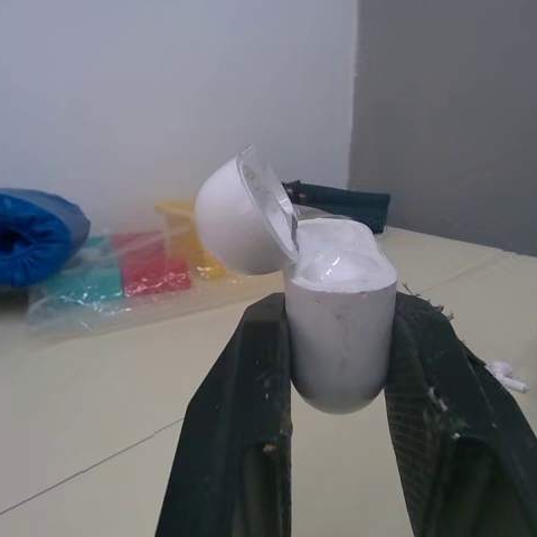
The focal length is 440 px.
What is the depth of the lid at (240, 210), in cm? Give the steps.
Real span ≈ 2.0 cm
Edges: (217, 171), (275, 270)
Span in the image = √((275 − 217)² + (270 − 171)²) = 115 px
Depth = focal length × real span ÷ span in the image = 440 × 2.0 ÷ 115 = 7.7 cm
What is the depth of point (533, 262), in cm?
69.0
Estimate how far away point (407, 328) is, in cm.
7.5
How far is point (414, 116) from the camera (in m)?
0.82
